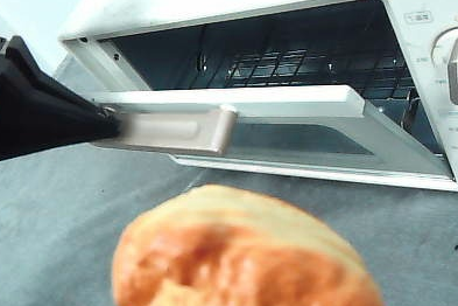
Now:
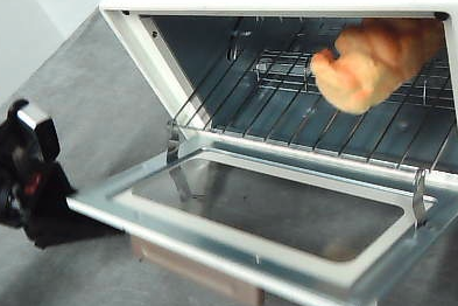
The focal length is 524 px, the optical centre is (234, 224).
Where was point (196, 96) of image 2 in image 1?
hidden
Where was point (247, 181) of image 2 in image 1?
hidden
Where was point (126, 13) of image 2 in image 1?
[84, 40]
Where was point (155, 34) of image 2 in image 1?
[117, 57]
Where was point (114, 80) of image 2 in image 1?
hidden
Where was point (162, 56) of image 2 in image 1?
[127, 76]
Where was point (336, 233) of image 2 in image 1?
hidden
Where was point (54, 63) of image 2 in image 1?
hidden
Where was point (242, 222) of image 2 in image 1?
hidden
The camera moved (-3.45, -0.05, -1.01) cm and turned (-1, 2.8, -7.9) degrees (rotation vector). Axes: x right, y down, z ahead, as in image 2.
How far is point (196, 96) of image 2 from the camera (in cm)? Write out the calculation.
Match in image 1: hidden, so can't triangulate
Estimated depth: about 52.4 cm
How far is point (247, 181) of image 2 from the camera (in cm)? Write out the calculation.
Match in image 1: hidden, so can't triangulate
Estimated depth: about 54.0 cm
